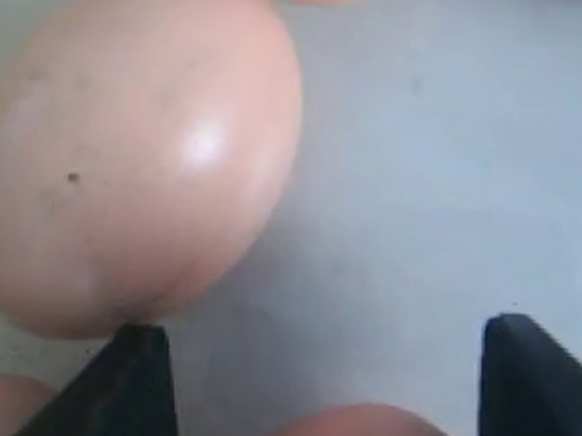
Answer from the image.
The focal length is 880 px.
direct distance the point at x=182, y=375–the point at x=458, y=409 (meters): 0.046
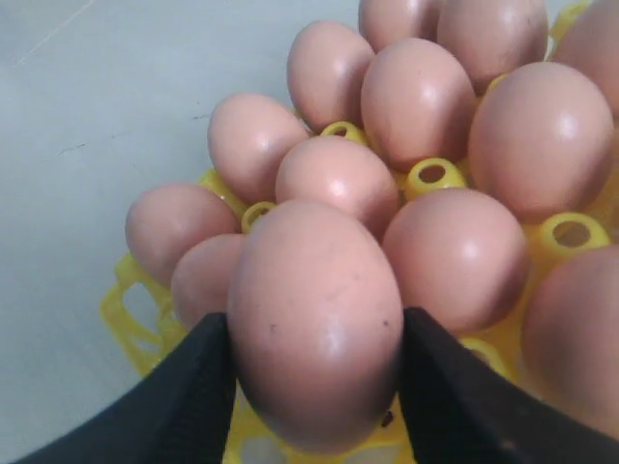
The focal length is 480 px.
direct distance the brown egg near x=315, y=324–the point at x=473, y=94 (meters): 0.121
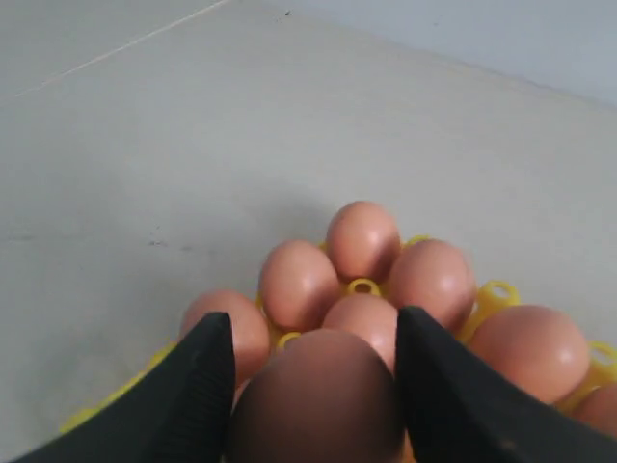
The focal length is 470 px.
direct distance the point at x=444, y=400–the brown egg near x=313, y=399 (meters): 0.025
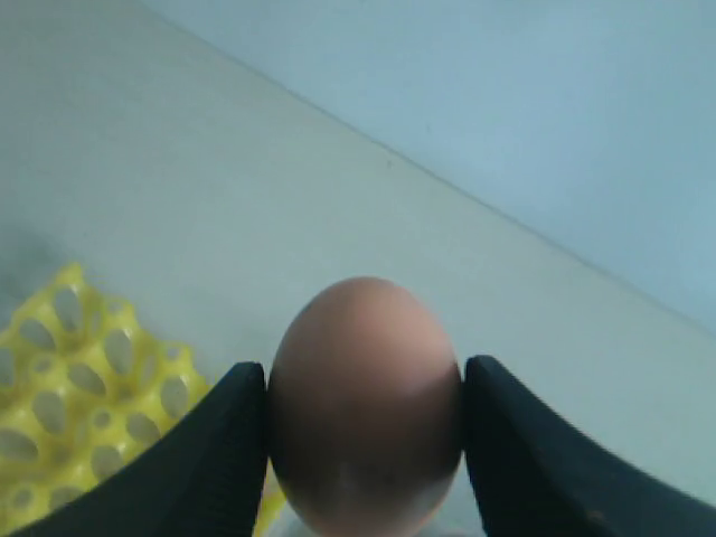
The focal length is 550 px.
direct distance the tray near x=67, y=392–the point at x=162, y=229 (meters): 0.156
